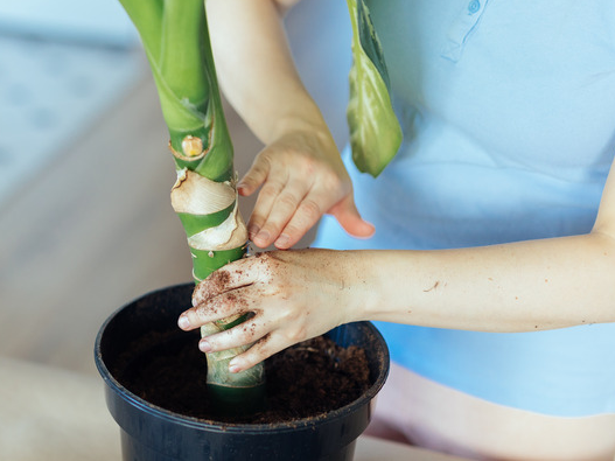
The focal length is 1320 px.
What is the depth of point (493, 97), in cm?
123.3
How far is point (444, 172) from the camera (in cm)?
131.7
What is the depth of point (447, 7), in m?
1.232
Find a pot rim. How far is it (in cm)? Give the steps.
Position in the image: (235, 425)
Edge pixels: (102, 376), (365, 404)
Apparent span = √((365 - 102)² + (404 - 376)²) = 264 px
Real span ≈ 20.0 cm
Distance from the camera = focal length × real span / apparent span = 1320 × 20.0 / 264 = 100.0 cm
